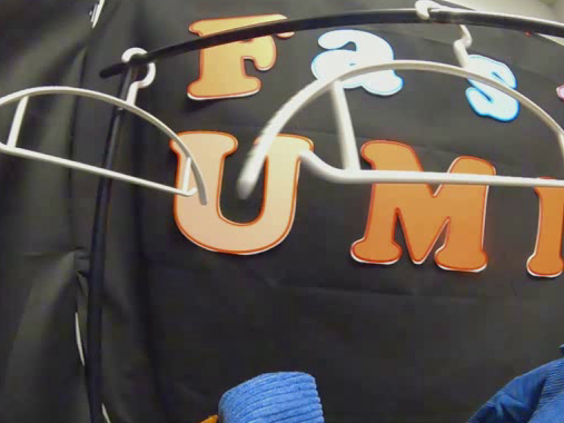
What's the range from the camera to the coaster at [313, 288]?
not in view

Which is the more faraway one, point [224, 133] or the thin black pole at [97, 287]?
point [224, 133]

